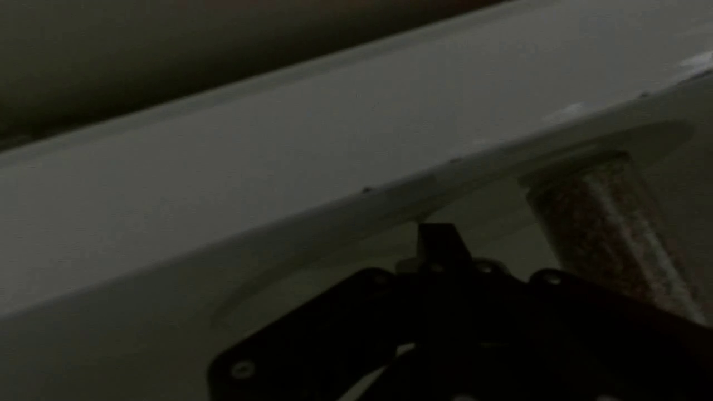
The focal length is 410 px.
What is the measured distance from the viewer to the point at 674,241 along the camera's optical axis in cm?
16.8

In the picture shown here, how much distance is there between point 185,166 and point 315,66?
0.135 ft

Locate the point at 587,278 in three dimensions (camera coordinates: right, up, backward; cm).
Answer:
(9.6, -3.2, -17.2)

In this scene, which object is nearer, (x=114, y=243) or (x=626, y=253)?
(x=114, y=243)

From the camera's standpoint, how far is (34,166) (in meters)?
0.095

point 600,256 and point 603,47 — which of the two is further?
point 600,256

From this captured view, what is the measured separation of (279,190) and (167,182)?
2.6cm

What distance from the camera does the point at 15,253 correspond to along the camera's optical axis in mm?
91

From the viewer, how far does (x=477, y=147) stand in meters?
0.103

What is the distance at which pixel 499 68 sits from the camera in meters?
0.108

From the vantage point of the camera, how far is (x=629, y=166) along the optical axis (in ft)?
0.570

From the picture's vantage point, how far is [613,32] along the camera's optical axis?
0.113 metres

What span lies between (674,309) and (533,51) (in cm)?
12.1

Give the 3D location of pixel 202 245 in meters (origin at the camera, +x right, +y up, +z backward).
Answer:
(-0.036, -0.010, -0.093)

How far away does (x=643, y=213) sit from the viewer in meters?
0.167

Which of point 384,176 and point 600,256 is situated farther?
point 600,256

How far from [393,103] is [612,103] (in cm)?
5.9

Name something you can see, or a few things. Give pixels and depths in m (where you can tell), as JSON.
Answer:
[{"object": "pale band", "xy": [250, 177]}, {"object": "reddish speckled cylinder", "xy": [610, 223], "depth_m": 0.166}]
